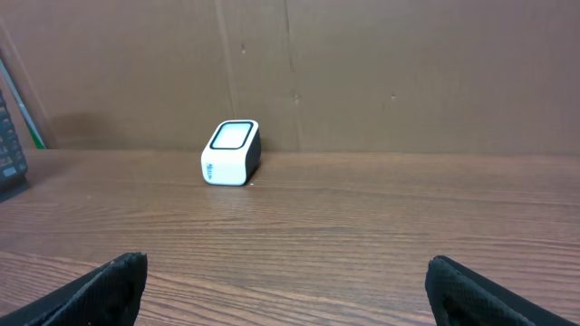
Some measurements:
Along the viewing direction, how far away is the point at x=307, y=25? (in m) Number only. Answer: 0.540
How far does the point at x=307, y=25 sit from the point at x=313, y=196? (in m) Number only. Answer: 0.314
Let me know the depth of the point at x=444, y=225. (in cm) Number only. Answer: 38.1
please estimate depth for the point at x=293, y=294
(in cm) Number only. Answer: 31.0
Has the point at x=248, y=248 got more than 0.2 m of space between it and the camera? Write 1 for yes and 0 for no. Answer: 1
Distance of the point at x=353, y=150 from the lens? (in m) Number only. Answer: 0.620
